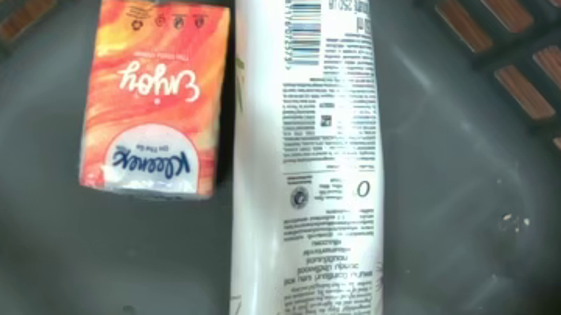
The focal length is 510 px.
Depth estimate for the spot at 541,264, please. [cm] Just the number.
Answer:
22
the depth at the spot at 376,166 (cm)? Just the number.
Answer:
20
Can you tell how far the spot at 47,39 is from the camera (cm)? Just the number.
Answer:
20
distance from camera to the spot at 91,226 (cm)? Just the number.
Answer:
21
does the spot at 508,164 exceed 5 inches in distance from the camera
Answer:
yes
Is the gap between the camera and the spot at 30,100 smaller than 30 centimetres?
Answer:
yes
